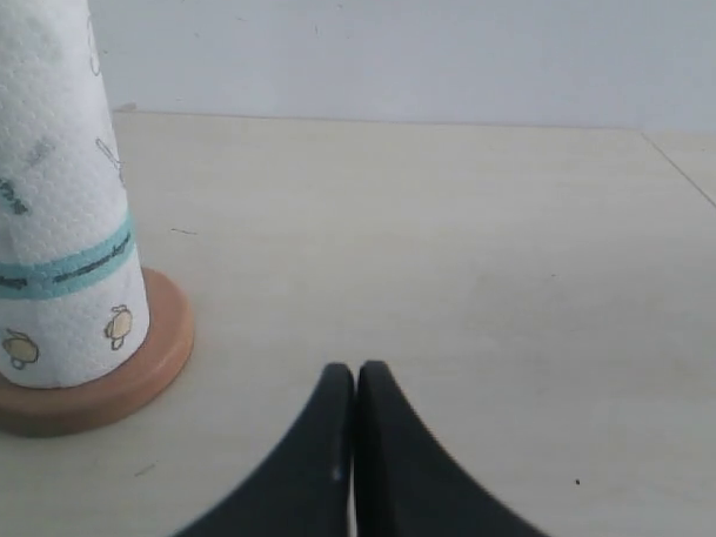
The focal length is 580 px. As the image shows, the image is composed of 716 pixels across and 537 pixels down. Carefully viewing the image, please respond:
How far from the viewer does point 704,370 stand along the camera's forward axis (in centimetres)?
36.5

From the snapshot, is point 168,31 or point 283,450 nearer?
point 283,450

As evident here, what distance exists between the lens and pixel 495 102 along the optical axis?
0.65 meters

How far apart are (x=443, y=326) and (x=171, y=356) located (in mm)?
173

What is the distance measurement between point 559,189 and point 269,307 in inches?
12.28

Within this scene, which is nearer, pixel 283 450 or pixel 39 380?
pixel 283 450

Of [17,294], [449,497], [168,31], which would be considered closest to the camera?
[449,497]

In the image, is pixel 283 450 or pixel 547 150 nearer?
pixel 283 450

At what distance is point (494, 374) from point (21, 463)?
25.9cm

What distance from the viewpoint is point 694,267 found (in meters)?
0.46

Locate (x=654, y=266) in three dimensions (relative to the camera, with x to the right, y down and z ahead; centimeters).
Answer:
(23.1, -0.2, 45.5)

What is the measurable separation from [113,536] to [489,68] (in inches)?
21.79

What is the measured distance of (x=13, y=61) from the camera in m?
0.21

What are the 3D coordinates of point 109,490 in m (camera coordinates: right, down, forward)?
(-0.119, 0.106, 0.285)

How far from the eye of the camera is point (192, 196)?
0.51 meters

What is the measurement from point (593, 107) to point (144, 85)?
50.2 cm

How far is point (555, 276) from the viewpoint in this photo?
17.22 inches

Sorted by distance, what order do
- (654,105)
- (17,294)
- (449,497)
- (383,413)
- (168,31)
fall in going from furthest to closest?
(654,105)
(168,31)
(17,294)
(383,413)
(449,497)

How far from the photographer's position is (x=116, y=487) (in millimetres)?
286

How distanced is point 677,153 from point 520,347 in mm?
396

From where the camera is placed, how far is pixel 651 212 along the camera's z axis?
1.719ft

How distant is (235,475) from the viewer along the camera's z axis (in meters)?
0.29

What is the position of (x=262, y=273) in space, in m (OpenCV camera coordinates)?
(-0.070, 0.003, 0.427)
